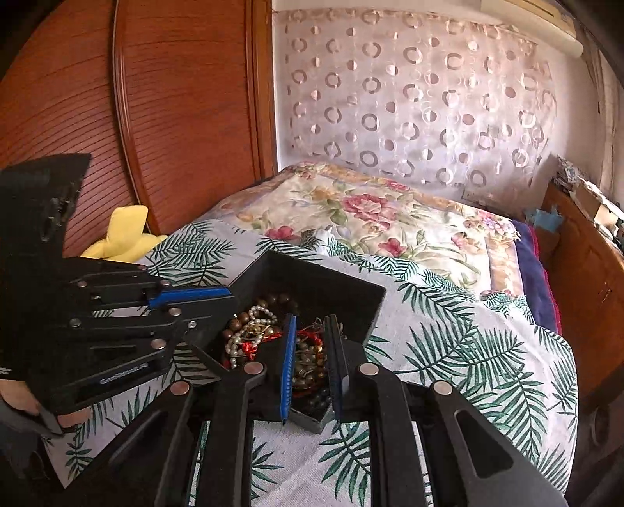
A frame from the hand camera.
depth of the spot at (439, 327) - 230 mm
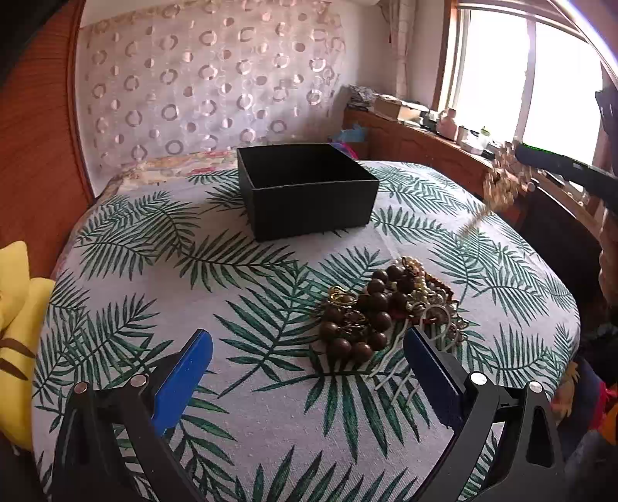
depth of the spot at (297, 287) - 187 mm
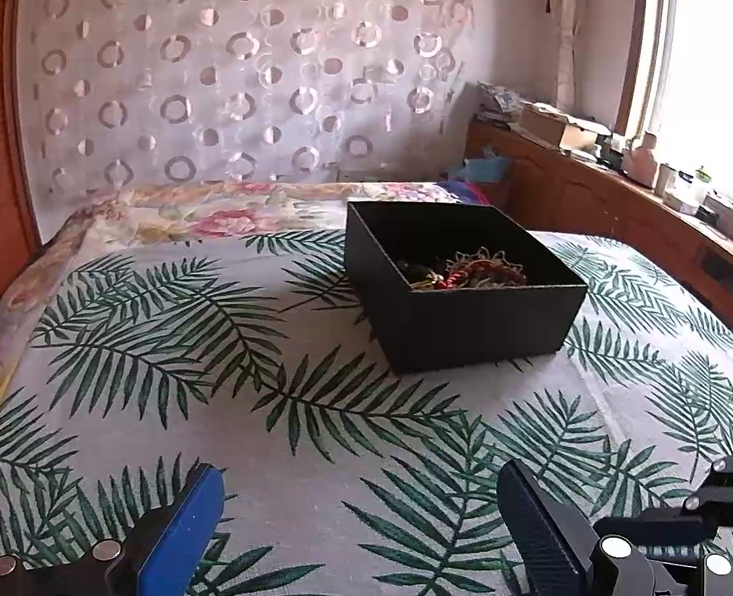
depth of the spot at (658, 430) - 203 mm
